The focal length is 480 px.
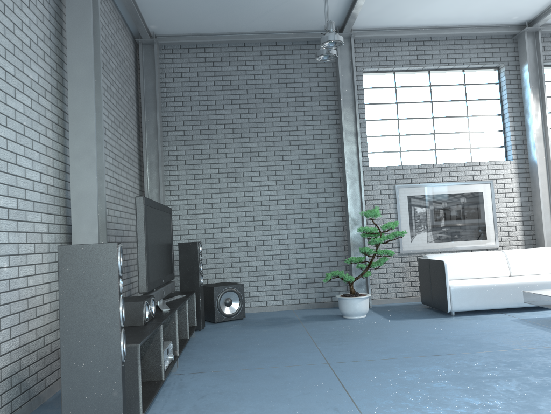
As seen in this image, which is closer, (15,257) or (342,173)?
(15,257)

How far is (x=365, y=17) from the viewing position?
6.59 m

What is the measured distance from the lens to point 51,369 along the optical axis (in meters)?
3.43

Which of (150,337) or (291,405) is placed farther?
(150,337)

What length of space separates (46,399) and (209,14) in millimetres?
4907

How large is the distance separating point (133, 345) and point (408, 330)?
326 cm

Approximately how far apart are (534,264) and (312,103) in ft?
12.3

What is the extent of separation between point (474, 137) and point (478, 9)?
6.10 feet

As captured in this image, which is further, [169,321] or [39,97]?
[169,321]

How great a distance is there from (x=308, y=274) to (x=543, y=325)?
3.05 metres

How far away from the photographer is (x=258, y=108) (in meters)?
7.02

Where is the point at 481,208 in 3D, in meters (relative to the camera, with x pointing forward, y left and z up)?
(7.09, -3.07, -0.03)

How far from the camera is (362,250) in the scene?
226 inches

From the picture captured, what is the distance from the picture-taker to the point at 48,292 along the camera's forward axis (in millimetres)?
3449

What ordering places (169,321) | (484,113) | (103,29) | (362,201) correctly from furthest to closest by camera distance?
(484,113) > (362,201) > (103,29) > (169,321)

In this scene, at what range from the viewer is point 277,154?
6.99 metres

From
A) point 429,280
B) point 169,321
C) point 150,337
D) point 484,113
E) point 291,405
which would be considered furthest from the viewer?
point 484,113

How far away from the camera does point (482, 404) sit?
2.76 meters

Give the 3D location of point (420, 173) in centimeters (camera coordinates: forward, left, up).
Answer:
(709, -215, 49)

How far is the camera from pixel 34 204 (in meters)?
3.30

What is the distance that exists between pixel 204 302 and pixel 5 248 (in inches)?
143

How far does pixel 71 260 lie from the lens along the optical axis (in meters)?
2.02

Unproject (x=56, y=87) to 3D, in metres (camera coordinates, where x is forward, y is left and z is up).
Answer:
(3.79, 1.74, 0.95)
